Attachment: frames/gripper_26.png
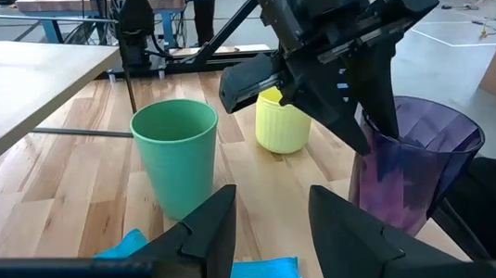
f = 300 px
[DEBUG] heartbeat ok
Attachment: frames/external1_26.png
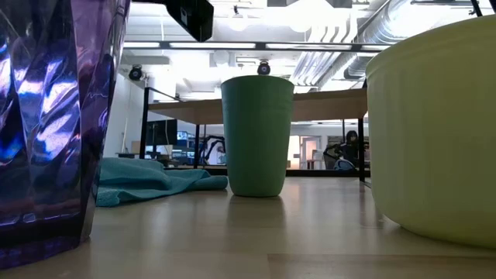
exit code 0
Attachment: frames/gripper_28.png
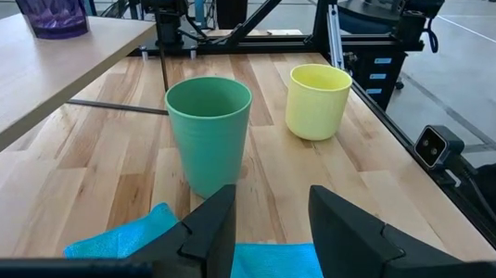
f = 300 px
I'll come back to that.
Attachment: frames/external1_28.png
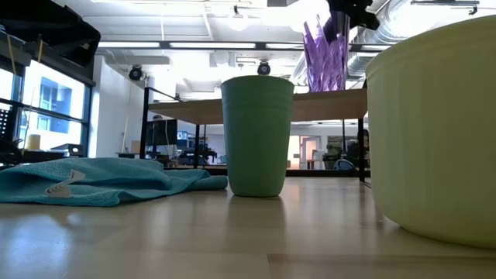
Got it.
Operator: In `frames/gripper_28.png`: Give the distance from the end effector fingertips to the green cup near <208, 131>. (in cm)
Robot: 17 centimeters
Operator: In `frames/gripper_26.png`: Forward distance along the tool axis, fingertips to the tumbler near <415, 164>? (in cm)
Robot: 11 centimeters
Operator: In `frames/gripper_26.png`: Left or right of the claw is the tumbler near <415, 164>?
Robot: right
